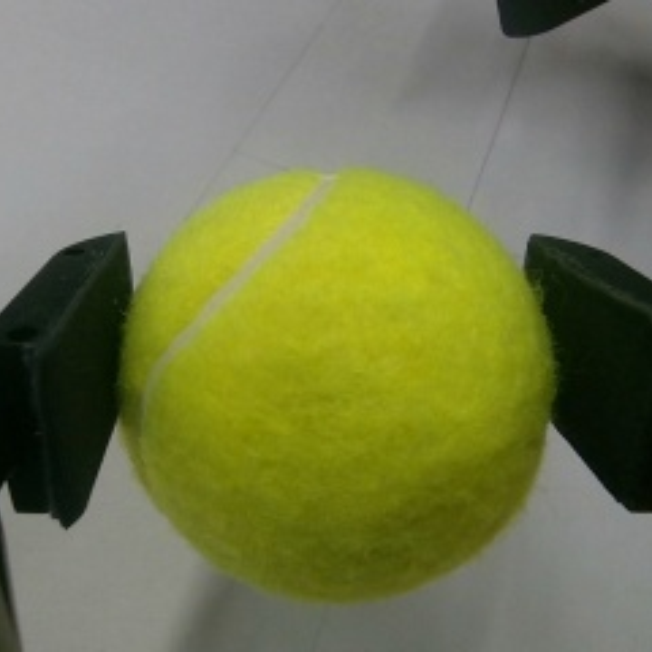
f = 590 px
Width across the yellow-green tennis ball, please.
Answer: 6.7 cm, roughly.
